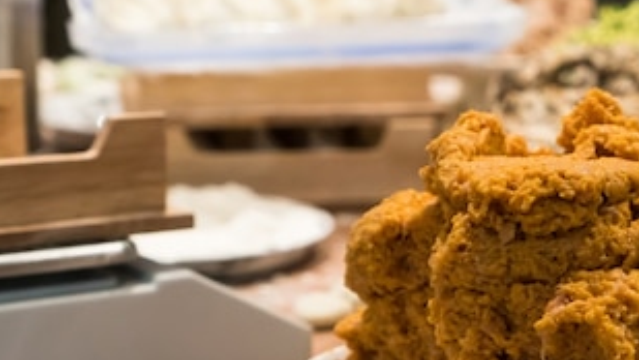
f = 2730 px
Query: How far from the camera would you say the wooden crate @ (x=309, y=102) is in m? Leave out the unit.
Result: 1.75
